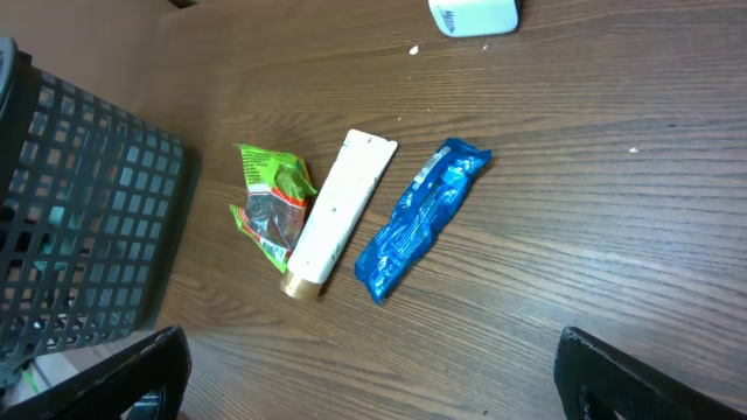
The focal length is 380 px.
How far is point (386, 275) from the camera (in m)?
0.394
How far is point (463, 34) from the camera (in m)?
0.428
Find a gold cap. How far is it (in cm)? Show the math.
Pixel: (301, 289)
Opposite edges: (282, 280), (317, 295)
Apparent size = √((317 − 282)² + (295 − 280)²) = 38 px
True size ≈ 4.4 cm
Distance = focal length × true size ÷ apparent size = 380 × 4.4 ÷ 38 = 44.0 cm
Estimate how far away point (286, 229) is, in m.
0.486
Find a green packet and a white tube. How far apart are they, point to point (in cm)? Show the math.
Green packet: at (271, 216), depth ≈ 48.9 cm
White tube: at (367, 151), depth ≈ 45.7 cm
Difference in the image plane ≈ 14.7 cm
Depth difference = 48.9 − 45.7 = 3.2 cm
Straight-line distance = √(difference in the image plane² + depth difference²) = √(14.7² + 3.2²) = 15.0 cm
